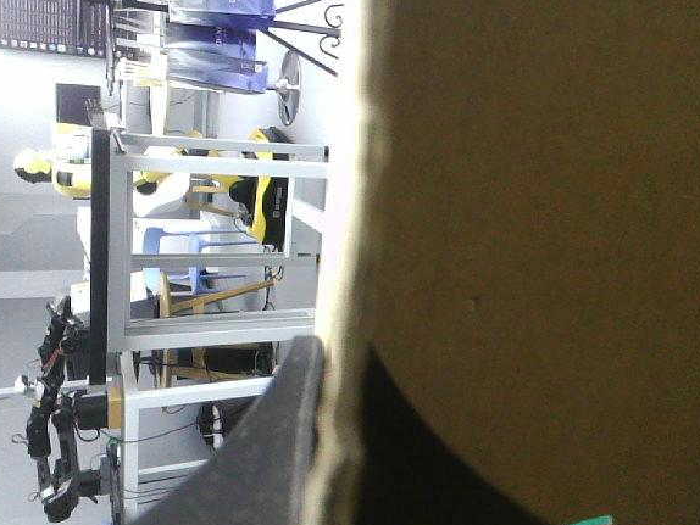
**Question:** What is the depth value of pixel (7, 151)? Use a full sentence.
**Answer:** The camera is separated from pixel (7, 151) by 5.22 m.

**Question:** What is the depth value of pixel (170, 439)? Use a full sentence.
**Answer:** The camera is separated from pixel (170, 439) by 2.88 m.

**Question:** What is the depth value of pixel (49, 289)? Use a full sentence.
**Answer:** The camera is separated from pixel (49, 289) by 5.70 m.

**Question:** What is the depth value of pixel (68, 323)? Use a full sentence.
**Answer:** The camera is separated from pixel (68, 323) by 2.81 m.

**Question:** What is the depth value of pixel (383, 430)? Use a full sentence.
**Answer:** The camera is separated from pixel (383, 430) by 0.08 m.

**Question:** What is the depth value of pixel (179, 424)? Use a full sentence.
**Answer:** The camera is separated from pixel (179, 424) by 2.84 m.

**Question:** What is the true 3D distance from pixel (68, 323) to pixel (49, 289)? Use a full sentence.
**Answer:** The segment joining pixel (68, 323) and pixel (49, 289) has a length of 3.27 m.

